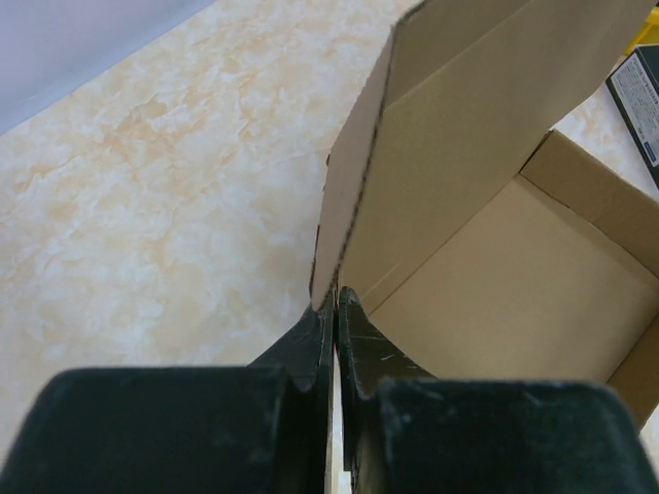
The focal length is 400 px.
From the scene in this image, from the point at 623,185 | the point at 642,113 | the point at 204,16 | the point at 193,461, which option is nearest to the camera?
the point at 193,461

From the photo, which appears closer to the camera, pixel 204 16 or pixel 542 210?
pixel 542 210

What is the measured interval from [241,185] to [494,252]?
25.1 cm

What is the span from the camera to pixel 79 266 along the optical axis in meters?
0.36

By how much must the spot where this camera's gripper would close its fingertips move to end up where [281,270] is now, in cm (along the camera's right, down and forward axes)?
(-4.9, 0.1, 21.5)

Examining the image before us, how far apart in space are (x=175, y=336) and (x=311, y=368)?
0.973 feet

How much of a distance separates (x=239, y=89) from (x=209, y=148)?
0.270ft

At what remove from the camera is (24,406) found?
1.028 feet

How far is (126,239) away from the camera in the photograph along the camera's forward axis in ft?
1.21

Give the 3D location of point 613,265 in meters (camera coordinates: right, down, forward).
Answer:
(0.264, 0.016, 0.377)

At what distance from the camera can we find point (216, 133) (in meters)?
0.42

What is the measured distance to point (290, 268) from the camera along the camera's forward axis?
365 mm

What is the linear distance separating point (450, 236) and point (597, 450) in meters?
0.35

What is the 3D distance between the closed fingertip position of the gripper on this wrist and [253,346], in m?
0.21

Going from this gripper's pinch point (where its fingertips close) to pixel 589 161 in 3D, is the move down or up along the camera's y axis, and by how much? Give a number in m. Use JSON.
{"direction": "up", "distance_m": 0.095}

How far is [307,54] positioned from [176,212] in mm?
239

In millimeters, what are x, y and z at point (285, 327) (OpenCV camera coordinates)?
(-42, 69, 345)

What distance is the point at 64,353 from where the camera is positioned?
1.080ft

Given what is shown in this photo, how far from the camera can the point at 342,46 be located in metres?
0.47

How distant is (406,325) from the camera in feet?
1.14

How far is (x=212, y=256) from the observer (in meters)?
0.37

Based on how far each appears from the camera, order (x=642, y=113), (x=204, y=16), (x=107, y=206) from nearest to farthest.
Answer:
(x=107, y=206)
(x=642, y=113)
(x=204, y=16)

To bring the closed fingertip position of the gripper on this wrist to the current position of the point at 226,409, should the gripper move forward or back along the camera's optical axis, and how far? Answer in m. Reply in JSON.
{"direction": "back", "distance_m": 0.117}

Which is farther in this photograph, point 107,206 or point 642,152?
point 642,152

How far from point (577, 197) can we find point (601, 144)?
10.2 cm

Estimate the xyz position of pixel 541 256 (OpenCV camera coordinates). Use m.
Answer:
(0.195, 0.009, 0.377)

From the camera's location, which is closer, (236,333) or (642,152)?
(236,333)
